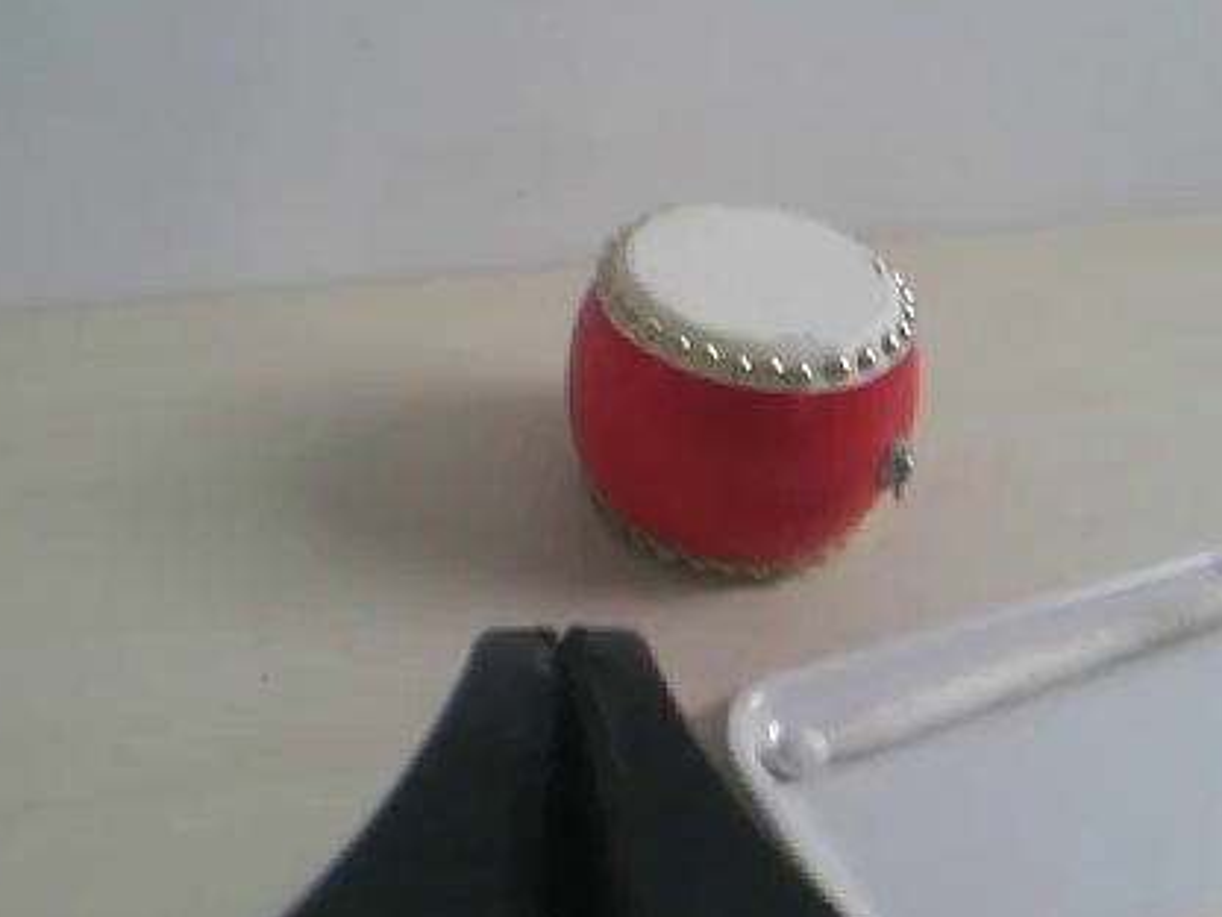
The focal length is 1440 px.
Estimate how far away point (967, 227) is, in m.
0.815
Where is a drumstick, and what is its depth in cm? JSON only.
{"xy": [900, 721], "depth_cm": 50.5}
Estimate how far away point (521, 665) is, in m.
0.107
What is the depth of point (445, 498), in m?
0.592
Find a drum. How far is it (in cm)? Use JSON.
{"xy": [744, 342], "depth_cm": 51.2}
